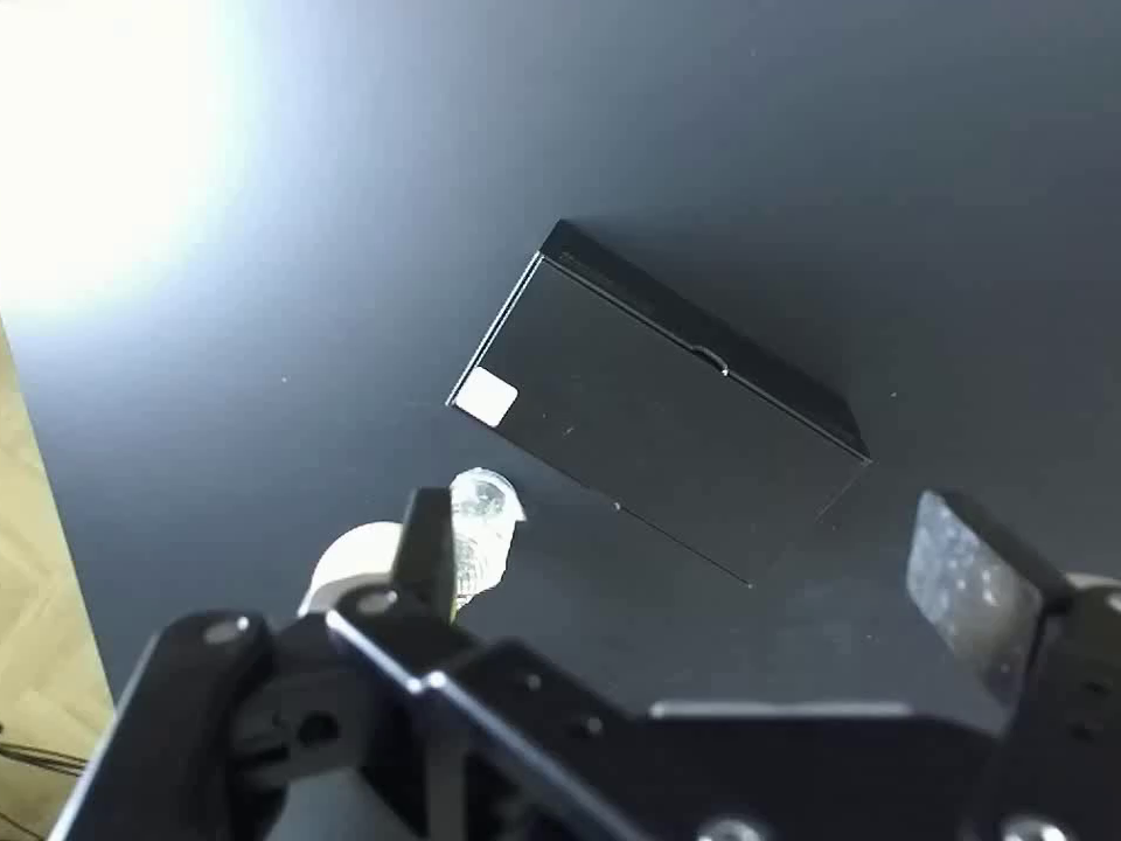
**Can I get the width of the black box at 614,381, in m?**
0.116 m, roughly.

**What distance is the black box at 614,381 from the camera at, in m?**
It's about 0.442 m away.

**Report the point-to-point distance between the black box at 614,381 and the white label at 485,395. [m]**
roughly 0.070 m

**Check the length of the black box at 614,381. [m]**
Estimated 0.199 m.

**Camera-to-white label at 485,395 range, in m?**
The white label at 485,395 sits about 0.458 m away.

